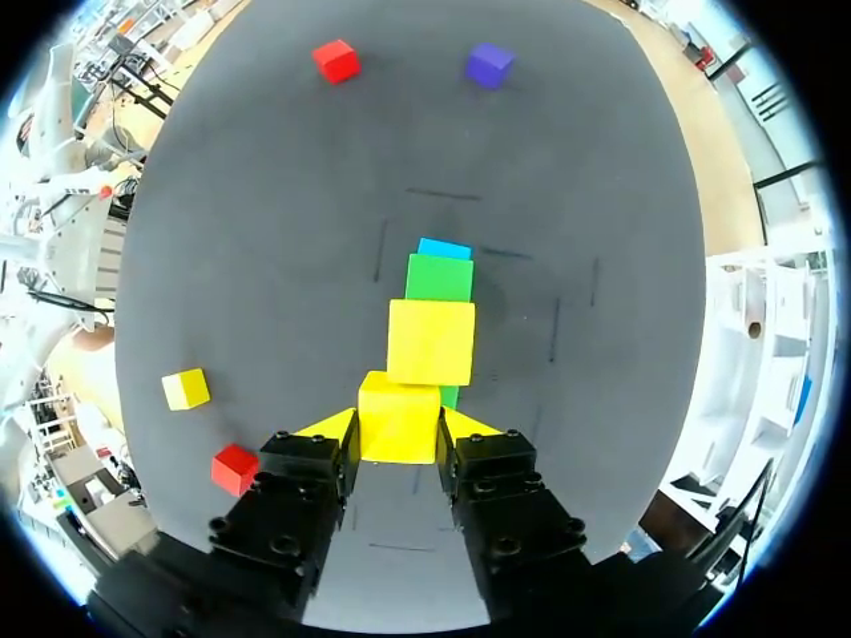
A grasp on the yellow cube at [430, 335] requires a jaw opening of about 3 centimetres.
In terms of distance to the camera, between the small purple cube at [486, 73] and the yellow cube at [430, 335] the larger belongs to the small purple cube.
From the lens, the red cube at [234, 468] is about 17 centimetres away.
